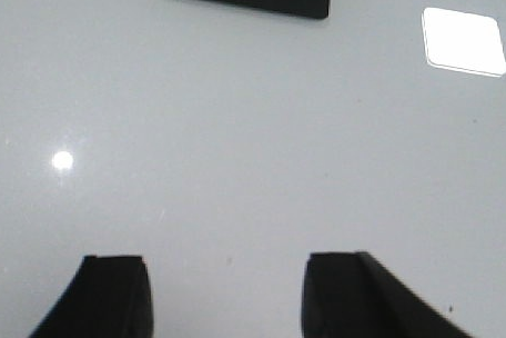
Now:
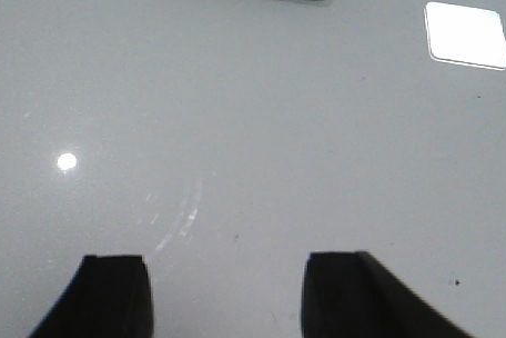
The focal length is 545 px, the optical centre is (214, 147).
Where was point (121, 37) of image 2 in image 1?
[117, 54]
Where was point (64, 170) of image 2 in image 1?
[57, 191]
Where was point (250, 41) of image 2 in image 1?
[246, 60]
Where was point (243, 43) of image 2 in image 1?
[240, 62]
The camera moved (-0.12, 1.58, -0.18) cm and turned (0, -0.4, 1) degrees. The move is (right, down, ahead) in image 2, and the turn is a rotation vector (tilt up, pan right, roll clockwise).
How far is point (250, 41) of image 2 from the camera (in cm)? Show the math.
Same point in image 1: (246, 60)
Lens distortion: small
Without the rotation = (246, 60) rotated by (0, 0.4, -1) degrees = (248, 59)
Parallax in y = 59 - 41 = 18 px
Pixels from centre = 59 - 147 = -88 px
Depth = (focal length * move down - pixels from centre * move ahead) / parallax = (545 * 1.58 - (-88) * (-0.18)) / 18 = (861.1 - 15.84) / 18 = 845.26 / 18 = 47.0 cm
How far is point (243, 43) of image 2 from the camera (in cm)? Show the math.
Same point in image 1: (240, 62)
Lens distortion: small
Without the rotation = (240, 62) rotated by (0, 0.4, -1) degrees = (242, 61)
Parallax in y = 61 - 43 = 18 px
Pixels from centre = 61 - 147 = -86 px
Depth = (focal length * move down - pixels from centre * move ahead) / parallax = (545 * 1.58 - (-86) * (-0.18)) / 18 = (861.1 - 15.48) / 18 = 845.62 / 18 = 47.0 cm
